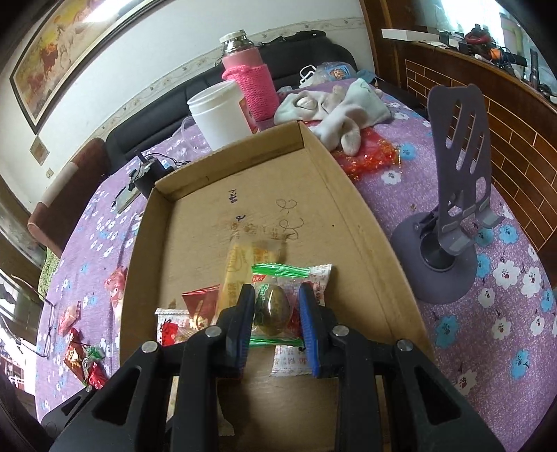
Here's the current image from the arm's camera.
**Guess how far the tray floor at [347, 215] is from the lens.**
About 6.4 inches from the camera.

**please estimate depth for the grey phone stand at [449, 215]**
Around 3.4 inches.

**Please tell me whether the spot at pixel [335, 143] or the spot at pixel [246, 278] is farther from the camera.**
The spot at pixel [335, 143] is further.

